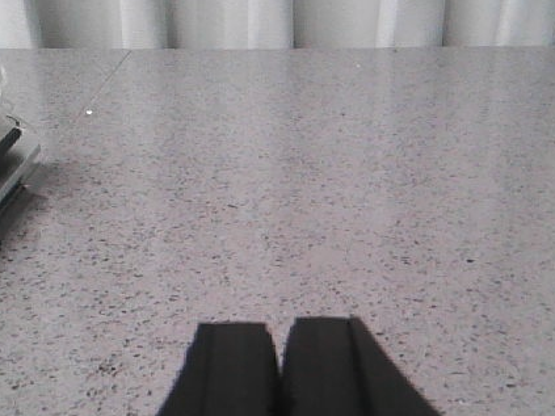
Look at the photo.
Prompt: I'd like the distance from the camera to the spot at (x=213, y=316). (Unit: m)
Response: approximately 0.267 m

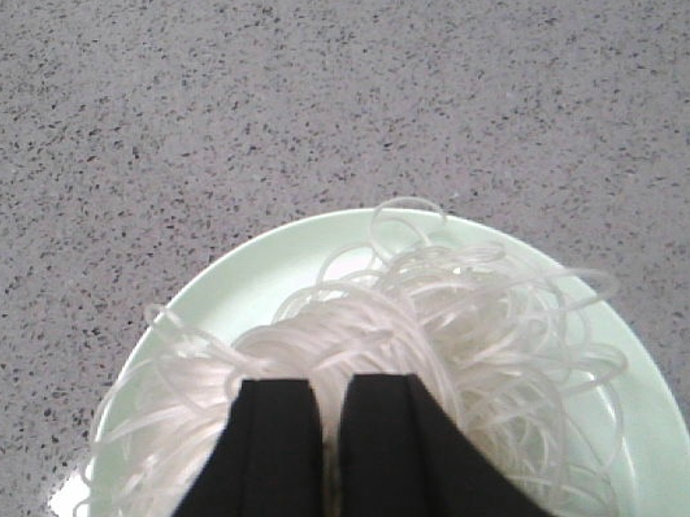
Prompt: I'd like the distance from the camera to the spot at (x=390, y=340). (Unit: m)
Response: approximately 0.162 m

